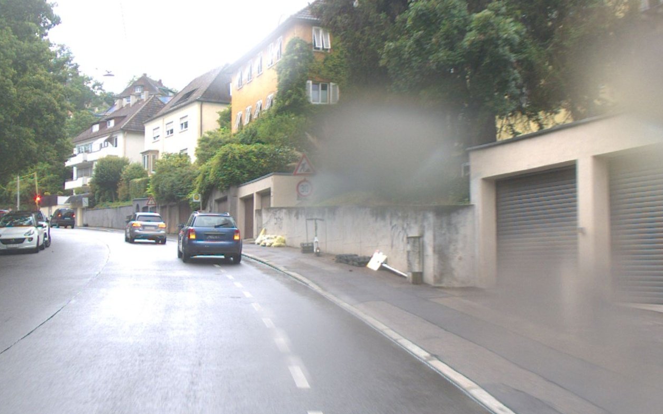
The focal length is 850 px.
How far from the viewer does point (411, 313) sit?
42.8ft

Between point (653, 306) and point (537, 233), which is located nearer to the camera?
point (653, 306)

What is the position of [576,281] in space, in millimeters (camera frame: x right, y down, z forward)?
(4271, 1242, 15133)

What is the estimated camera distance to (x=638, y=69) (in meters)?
24.9

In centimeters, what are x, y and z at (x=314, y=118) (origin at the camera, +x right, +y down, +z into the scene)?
(-107, -522, 5313)

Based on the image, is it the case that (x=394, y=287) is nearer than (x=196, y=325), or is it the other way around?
(x=196, y=325)

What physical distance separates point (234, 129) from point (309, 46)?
14277 mm

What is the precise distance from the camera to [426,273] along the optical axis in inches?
711

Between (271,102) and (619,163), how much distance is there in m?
44.8

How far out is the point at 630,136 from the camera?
524 inches

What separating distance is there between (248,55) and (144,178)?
1975 cm

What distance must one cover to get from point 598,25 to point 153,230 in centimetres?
2518

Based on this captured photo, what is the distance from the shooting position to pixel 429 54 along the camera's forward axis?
65.2 ft

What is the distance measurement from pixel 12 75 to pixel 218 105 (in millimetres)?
57386

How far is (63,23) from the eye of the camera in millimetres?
25684

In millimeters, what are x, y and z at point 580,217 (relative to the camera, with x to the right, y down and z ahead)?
(4156, 170, 14482)

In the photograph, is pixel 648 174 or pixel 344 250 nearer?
pixel 648 174

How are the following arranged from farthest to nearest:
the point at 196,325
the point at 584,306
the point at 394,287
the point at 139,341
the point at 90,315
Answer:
the point at 394,287, the point at 584,306, the point at 90,315, the point at 196,325, the point at 139,341

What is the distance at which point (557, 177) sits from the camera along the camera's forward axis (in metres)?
15.6

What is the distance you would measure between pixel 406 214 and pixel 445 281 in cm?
281

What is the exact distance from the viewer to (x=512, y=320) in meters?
12.0

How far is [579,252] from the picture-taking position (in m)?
14.8

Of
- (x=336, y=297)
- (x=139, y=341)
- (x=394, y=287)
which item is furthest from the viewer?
(x=394, y=287)
